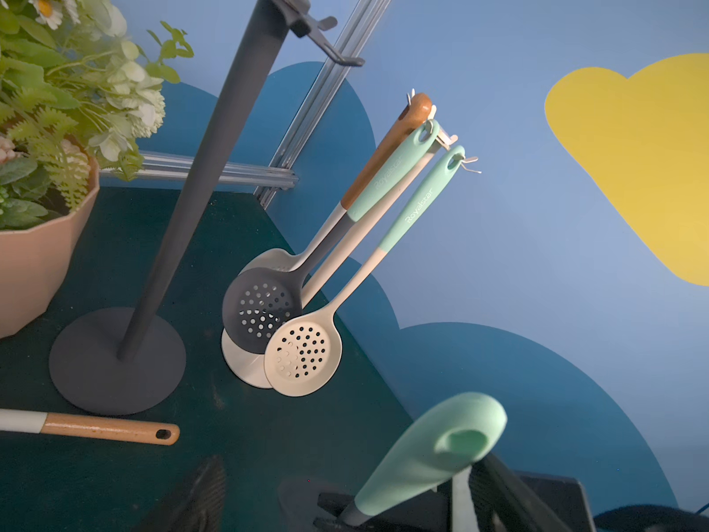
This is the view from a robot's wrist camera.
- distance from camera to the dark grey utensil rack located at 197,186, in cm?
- Somewhere near 21.5 cm.
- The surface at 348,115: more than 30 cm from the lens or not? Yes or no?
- Yes
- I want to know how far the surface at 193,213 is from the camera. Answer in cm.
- I'd say 22.7 cm.
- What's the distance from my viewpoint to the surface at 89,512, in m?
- 0.260 m from the camera.
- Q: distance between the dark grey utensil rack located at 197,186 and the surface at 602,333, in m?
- That's roughly 0.605 m.
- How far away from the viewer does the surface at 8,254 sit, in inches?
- Maybe 8.3 in.
